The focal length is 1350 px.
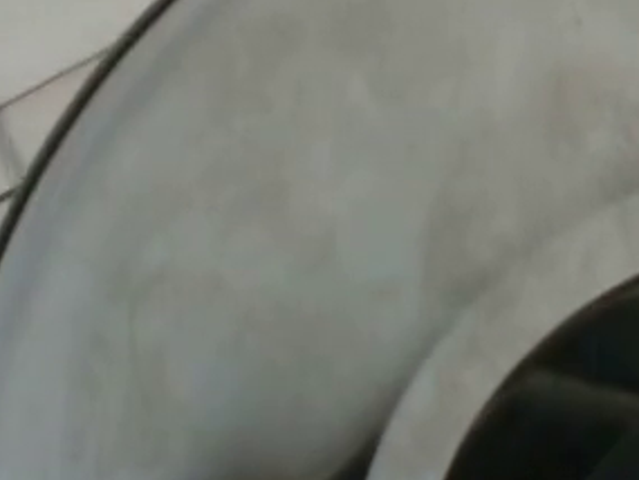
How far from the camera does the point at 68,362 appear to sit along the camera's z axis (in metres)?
0.216

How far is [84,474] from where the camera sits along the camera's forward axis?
216mm

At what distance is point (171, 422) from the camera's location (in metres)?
0.216

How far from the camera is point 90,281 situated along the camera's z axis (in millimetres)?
217

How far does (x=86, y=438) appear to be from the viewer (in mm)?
216

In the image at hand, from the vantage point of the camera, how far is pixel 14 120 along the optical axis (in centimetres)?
47.8
